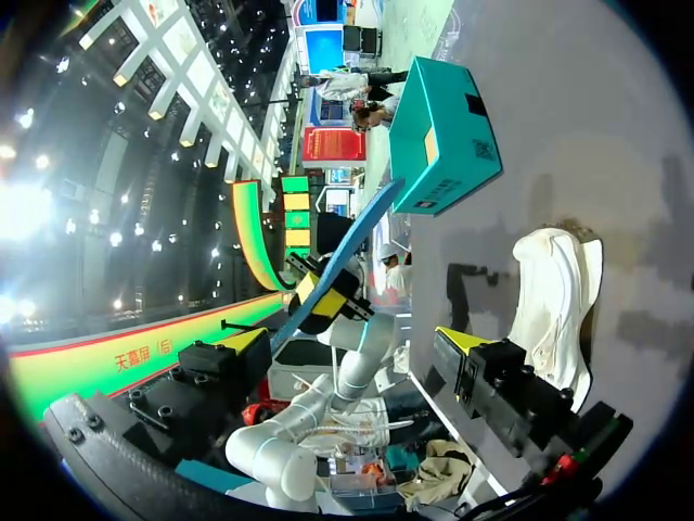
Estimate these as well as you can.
<question>So how far away from us is the spot at (464, 360) in this picture (cm)? No need to be exact. Leave out the unit.</question>
<answer>8</answer>
<question>From this vantage point, how far off is the spot at (502, 291) (cm)? No need to be exact. Leave out the unit.</question>
<answer>36</answer>
<question>Please tell me the depth of the spot at (233, 317) as seen from the camera. I need it in cm. No need to be exact. Leave out the unit.</question>
<answer>677</answer>
<question>Quick one: depth of the spot at (225, 217) (cm)? No need to be exact. Leave out the unit.</question>
<answer>683</answer>
<question>is the spot at (172, 205) behind the spot at (466, 373) depth-wise
Reply YES or NO.</question>
<answer>YES.</answer>
<question>Depth to the spot at (517, 141), please. I need it in cm. No need to be exact. Leave out the unit.</question>
<answer>29</answer>
<question>how far is it the spot at (233, 317) to the spot at (172, 205)
I need it in cm. No need to be exact. Leave out the unit.</question>
<answer>410</answer>
